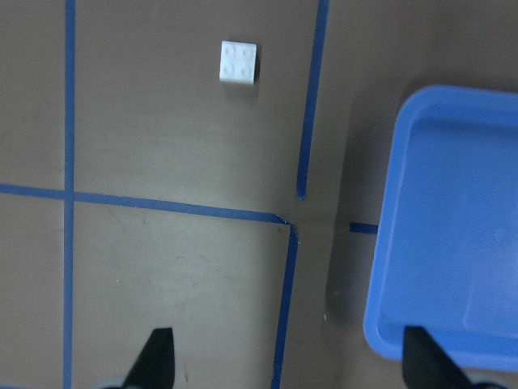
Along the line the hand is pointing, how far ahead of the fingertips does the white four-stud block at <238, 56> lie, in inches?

Around 8.6 in

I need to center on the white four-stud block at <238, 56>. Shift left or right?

Left

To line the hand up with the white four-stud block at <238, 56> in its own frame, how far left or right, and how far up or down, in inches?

1.4 in to the left; 6.7 in up

